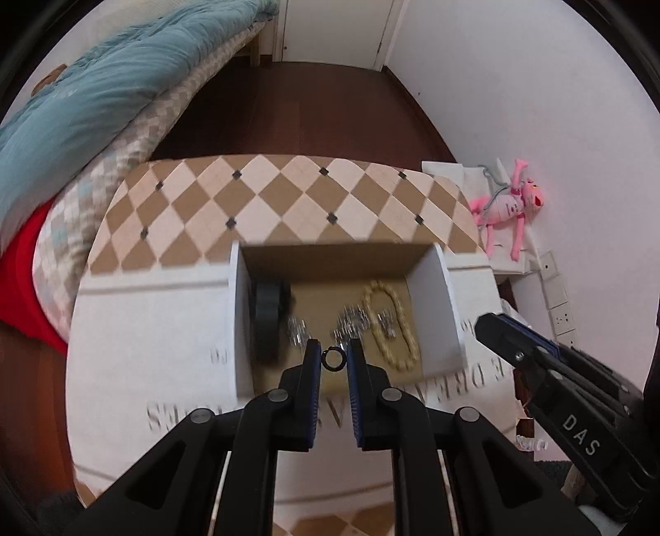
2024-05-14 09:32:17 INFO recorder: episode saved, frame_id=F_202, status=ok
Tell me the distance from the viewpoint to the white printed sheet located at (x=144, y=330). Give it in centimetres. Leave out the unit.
21.0
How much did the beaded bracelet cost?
The photo can't tell me what the bracelet cost.
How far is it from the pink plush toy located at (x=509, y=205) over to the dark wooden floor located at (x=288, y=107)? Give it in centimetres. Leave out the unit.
118.9
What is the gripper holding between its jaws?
A small black ring.
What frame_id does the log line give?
F_202
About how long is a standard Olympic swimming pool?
A standard Olympic swimming pool is 50 metres long.
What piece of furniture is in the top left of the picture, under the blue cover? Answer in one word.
Bed
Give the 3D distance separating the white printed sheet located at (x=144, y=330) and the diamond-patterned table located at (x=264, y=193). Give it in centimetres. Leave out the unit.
21.7
